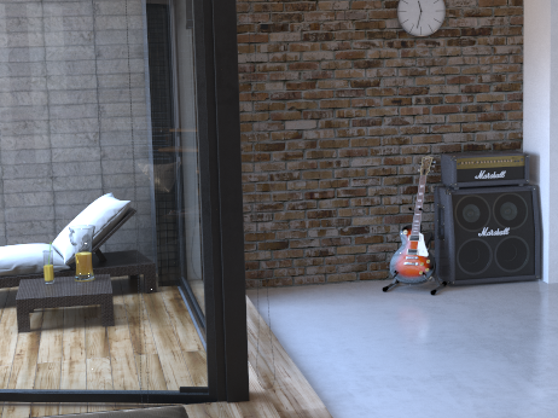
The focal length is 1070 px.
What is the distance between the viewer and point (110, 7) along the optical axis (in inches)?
179

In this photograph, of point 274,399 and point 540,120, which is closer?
point 274,399

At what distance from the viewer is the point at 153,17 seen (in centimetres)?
454

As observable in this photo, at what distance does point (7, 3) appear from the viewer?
460 centimetres

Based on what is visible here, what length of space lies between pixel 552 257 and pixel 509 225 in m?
0.39

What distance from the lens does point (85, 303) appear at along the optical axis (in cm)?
477

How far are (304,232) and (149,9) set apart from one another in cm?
356

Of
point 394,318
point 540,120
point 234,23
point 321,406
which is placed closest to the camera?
point 234,23

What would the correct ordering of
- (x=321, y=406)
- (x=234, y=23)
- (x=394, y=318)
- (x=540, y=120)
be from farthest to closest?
1. (x=540, y=120)
2. (x=394, y=318)
3. (x=321, y=406)
4. (x=234, y=23)

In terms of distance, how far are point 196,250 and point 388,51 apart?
3583 mm

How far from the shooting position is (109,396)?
4.80 metres

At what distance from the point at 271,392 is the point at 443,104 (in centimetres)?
346

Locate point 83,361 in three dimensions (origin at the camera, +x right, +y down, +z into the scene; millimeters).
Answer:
(-877, 687, 4811)

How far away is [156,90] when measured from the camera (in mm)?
4590

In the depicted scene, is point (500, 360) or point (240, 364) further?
point (500, 360)

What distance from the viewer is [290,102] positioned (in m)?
7.72

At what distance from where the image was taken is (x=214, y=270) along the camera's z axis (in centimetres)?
464

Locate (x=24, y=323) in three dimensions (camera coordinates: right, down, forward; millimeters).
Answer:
(-1144, 513, 4812)

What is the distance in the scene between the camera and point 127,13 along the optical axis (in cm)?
456

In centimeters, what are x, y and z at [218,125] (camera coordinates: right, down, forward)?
(-26, -36, 453)

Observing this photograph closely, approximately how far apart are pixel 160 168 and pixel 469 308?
3.15m

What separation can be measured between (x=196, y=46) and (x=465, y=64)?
3.82m

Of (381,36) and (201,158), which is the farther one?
(381,36)
